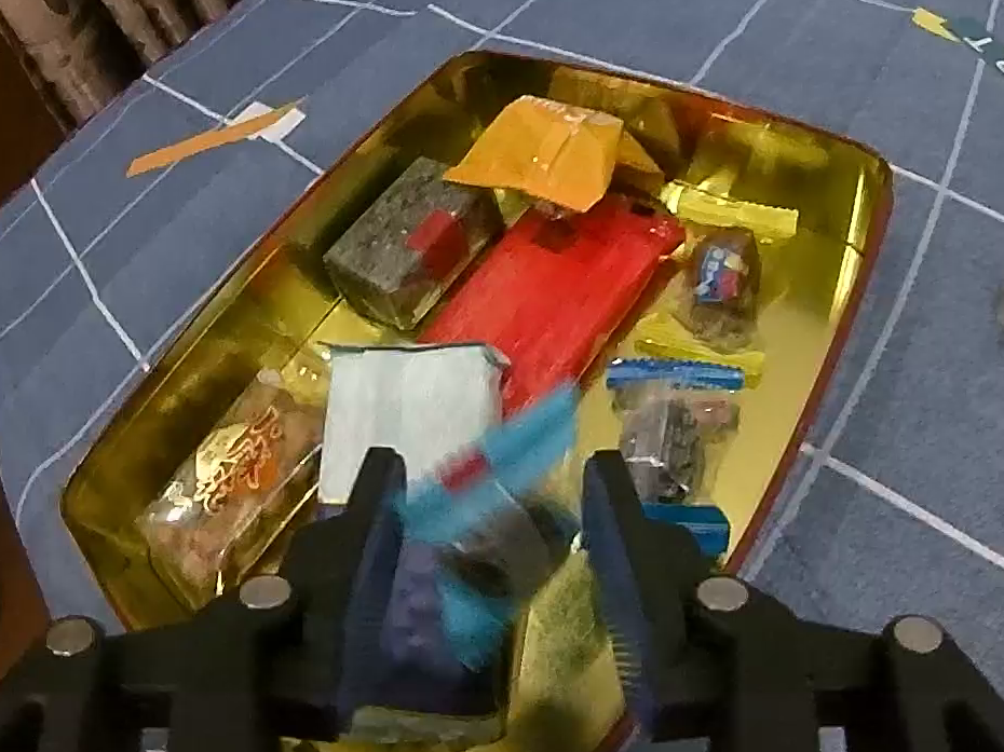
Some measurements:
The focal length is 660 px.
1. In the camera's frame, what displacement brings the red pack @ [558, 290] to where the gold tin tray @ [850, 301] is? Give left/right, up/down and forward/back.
6.7 centimeters to the right, 0.3 centimeters down, 7.1 centimeters back.
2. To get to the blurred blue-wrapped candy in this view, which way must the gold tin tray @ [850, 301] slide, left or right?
Left.
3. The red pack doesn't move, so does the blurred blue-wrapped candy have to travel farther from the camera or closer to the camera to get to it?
Farther.
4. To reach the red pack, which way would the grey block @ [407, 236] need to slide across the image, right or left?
Right.
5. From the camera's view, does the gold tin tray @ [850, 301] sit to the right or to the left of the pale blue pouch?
Right.
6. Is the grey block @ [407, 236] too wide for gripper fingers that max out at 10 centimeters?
No.
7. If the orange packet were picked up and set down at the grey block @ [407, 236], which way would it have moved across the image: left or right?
Left.
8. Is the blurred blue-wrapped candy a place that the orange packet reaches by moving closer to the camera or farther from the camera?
Closer.
